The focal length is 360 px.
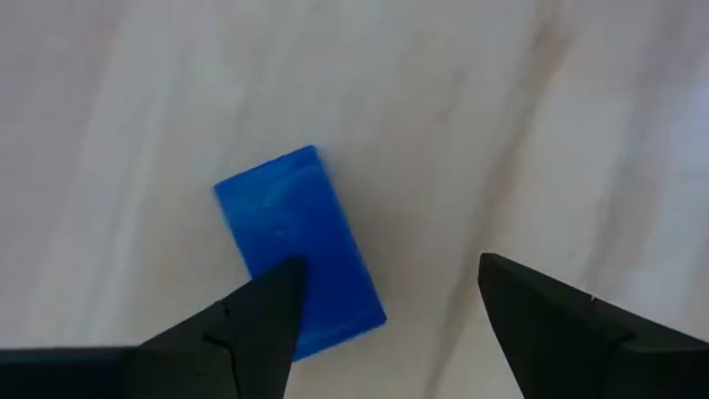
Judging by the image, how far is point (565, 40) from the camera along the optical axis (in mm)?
137

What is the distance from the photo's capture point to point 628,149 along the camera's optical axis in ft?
0.463

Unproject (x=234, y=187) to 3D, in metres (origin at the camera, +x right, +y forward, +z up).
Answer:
(-0.036, 0.105, 0.005)

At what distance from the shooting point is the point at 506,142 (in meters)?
0.135

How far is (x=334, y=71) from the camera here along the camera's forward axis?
0.127 meters

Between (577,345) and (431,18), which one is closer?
(577,345)

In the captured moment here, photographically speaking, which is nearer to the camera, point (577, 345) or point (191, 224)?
point (577, 345)

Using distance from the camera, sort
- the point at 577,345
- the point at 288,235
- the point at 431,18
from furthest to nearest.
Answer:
the point at 431,18
the point at 288,235
the point at 577,345

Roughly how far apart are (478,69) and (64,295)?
16.5cm

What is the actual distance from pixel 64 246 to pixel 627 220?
0.679 feet

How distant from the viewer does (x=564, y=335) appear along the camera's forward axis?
0.225ft

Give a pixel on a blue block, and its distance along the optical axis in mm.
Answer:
(290, 226), 106 mm

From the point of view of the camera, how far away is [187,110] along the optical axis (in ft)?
0.400

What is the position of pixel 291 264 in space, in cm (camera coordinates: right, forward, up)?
(-1.8, 9.6, -1.6)

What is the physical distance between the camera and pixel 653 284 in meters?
0.143

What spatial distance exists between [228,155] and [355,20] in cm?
6.6

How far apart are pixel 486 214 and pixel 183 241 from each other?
11.0 centimetres

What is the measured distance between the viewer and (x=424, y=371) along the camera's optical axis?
0.133 m
